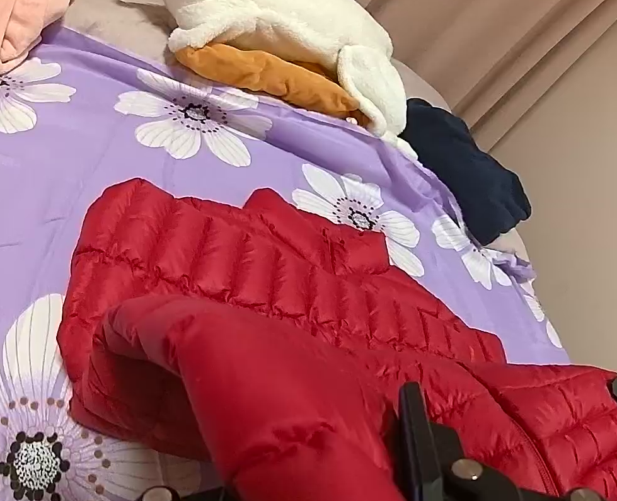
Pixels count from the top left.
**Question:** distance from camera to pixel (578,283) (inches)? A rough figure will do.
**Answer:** roughly 41 inches

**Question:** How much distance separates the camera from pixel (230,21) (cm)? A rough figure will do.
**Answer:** roughly 49 centimeters

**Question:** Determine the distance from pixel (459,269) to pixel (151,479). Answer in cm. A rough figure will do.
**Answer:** roughly 59 centimeters

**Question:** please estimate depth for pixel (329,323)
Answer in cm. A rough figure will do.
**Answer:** roughly 34 centimeters

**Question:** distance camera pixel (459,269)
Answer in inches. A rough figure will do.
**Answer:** roughly 25 inches

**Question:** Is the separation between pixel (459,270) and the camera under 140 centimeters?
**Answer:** yes

